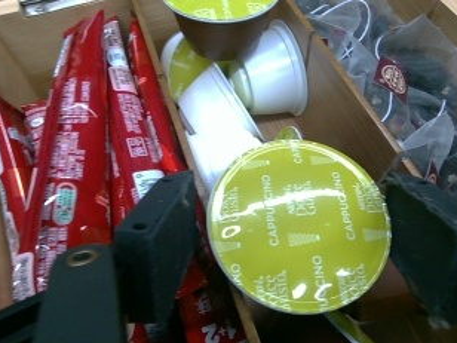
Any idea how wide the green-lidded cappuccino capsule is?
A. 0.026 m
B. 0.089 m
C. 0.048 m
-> C
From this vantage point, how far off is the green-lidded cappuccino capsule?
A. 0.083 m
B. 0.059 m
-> A
